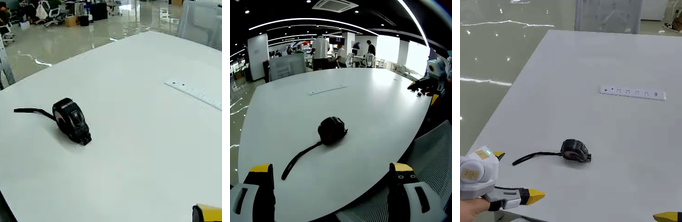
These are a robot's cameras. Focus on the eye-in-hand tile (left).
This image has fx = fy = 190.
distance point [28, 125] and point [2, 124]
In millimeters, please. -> Roughly 92 mm
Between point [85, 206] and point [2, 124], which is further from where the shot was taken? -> Point [2, 124]
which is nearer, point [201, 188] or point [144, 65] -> Point [201, 188]
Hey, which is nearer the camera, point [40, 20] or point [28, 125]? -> Point [28, 125]
